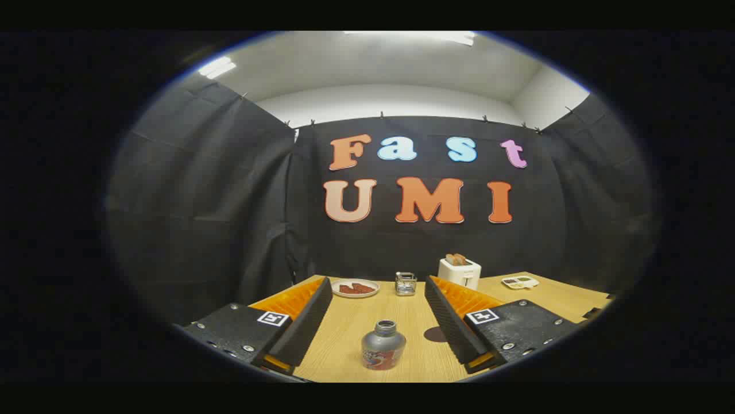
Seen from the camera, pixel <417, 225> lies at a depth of 34 inches.
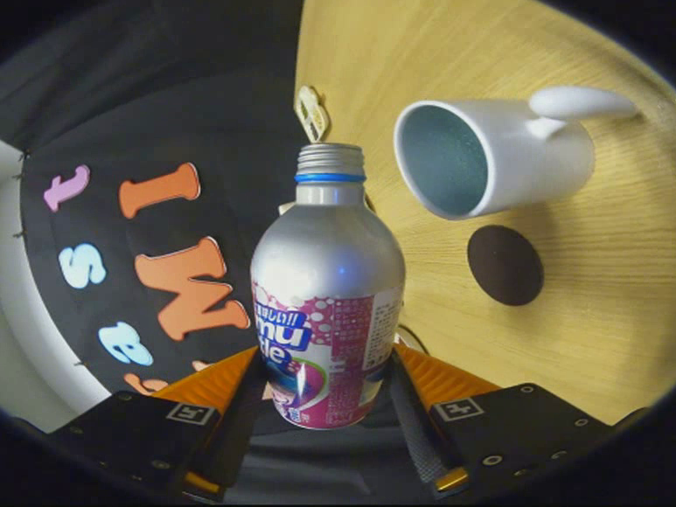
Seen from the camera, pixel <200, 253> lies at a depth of 27 inches.
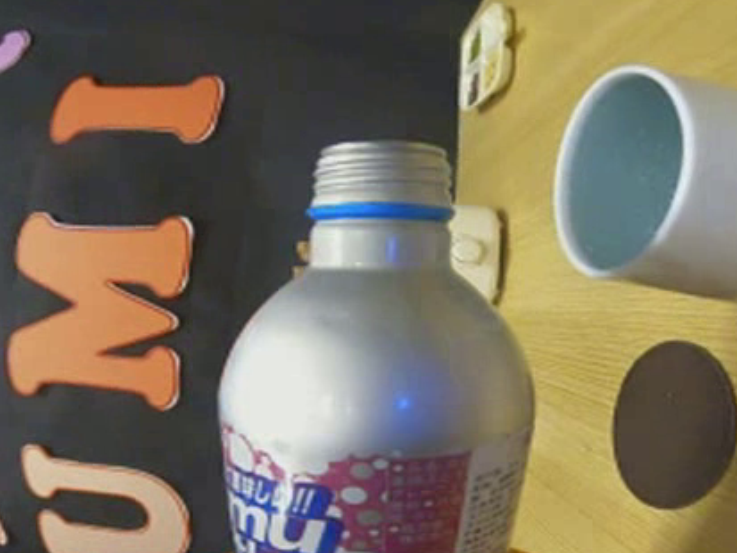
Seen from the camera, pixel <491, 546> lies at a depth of 4 inches.
